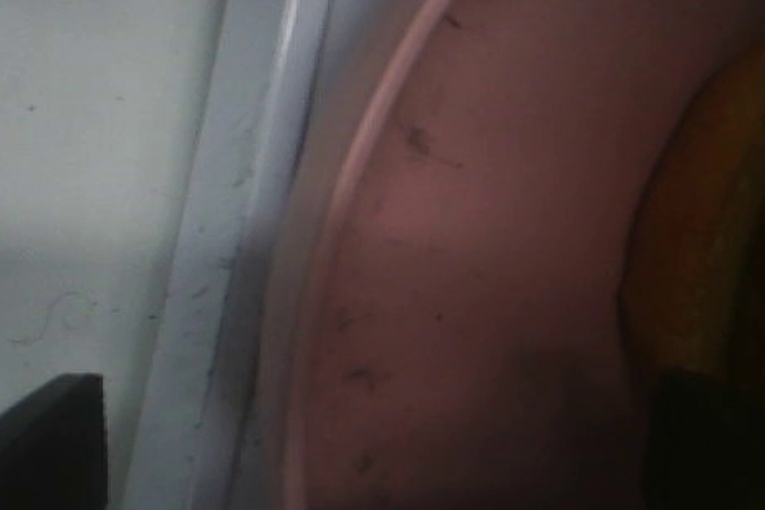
the pink plate seen at (452, 414) separation from fingertips: 2 inches
